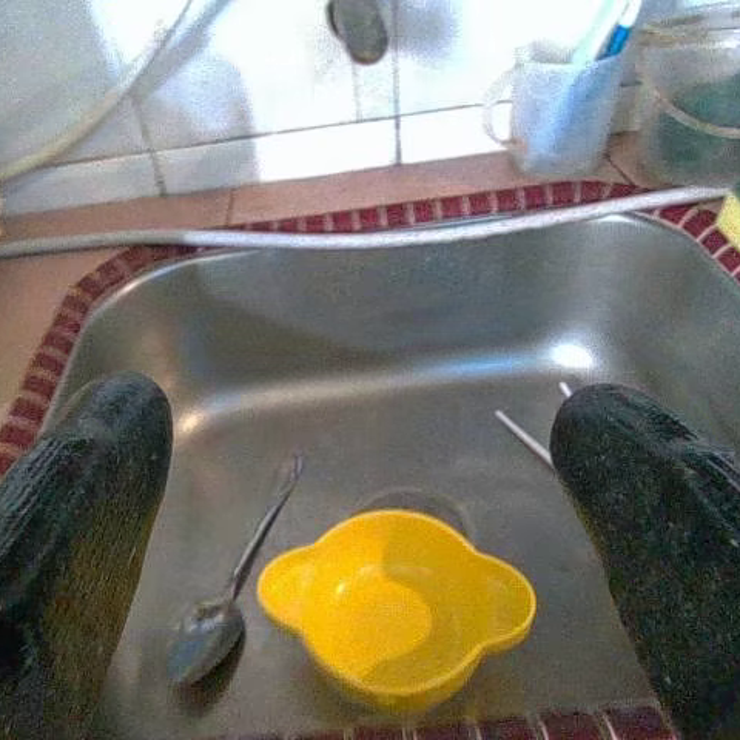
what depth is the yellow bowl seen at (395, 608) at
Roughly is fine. around 37 centimetres
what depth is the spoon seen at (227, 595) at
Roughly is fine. around 41 centimetres
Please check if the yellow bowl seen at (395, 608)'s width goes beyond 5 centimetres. yes
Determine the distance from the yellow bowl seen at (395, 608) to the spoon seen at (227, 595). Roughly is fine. around 11 centimetres
